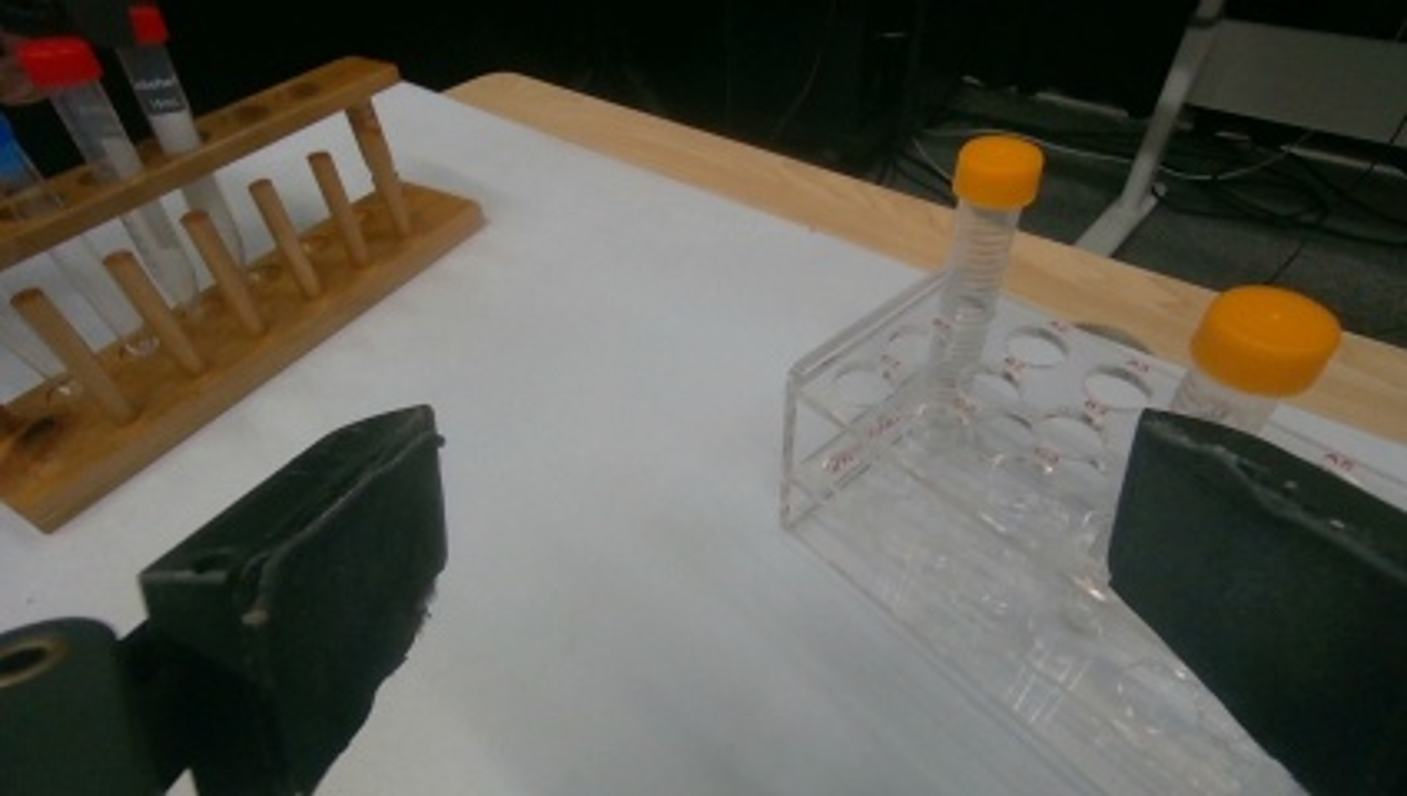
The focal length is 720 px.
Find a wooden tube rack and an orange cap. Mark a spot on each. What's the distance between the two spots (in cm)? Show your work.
Wooden tube rack: pixel (81, 442), depth ≈ 27.6 cm
Orange cap: pixel (1269, 333), depth ≈ 13.1 cm
Gap in the image plane ≈ 34.4 cm
Depth gap = 27.6 − 13.1 = 14.5 cm
Straight-line distance = √(gap in the image plane² + depth gap²) = √(34.4² + 14.5²) = 37.3 cm
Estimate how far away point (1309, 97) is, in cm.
126.3
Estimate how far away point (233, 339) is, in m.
0.317
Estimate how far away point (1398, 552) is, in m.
0.057
